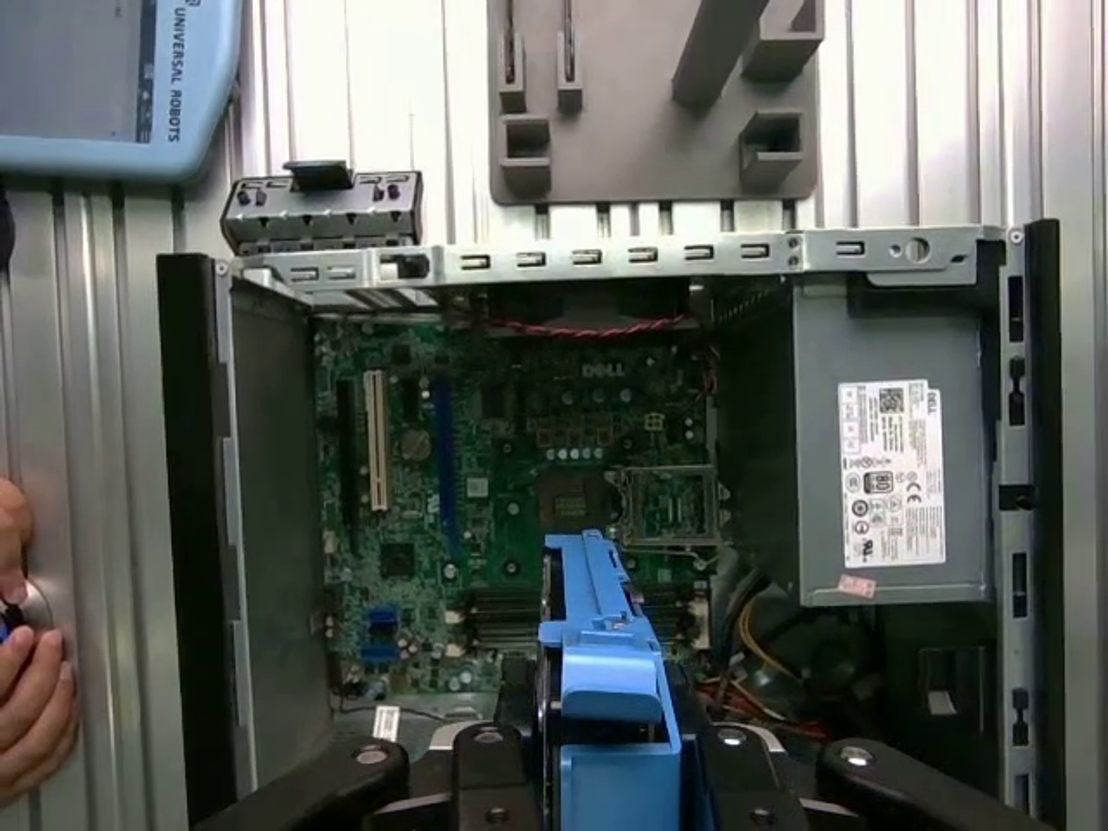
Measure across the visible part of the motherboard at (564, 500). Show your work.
Actual size ≈ 24.5 cm
Opposite edges: (323, 510), (719, 494)
Size in pixels = √((719 - 323)² + (510 - 494)²) = 396 px
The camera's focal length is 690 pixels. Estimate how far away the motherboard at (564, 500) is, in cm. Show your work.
Distance = focal length · actual size / size in pixels = 690 · 24.5 / 396 = 42.7 cm
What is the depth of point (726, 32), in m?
0.350
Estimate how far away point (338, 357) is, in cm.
42.7
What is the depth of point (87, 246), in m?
0.446
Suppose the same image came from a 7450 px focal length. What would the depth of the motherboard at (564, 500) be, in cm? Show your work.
Distance = focal length · actual size / size in pixels = 7450 · 24.5 / 396 = 460.9 cm
